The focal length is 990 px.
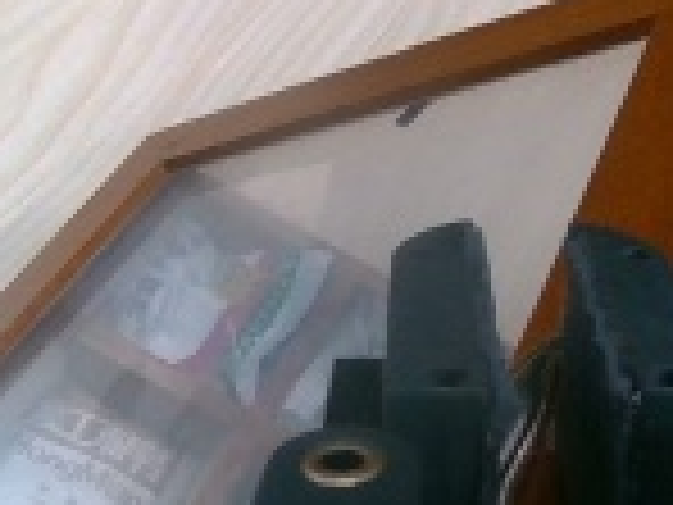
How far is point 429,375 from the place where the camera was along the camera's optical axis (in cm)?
8.1

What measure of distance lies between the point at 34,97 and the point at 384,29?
0.17 metres

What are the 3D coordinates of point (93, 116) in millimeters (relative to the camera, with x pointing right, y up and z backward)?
(-91, 52, -387)

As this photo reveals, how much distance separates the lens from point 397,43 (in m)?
0.47

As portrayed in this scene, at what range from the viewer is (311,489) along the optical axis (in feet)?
0.23

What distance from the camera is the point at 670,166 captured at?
0.522 feet

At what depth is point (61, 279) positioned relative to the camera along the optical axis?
295 mm

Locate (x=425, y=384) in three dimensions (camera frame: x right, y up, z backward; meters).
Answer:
(0.007, -0.011, -0.080)

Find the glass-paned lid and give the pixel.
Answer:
(375, 188)

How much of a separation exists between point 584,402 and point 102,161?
310mm

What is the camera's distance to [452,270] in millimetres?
106

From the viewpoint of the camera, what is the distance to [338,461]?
0.07 metres

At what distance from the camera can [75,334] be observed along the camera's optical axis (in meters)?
0.28
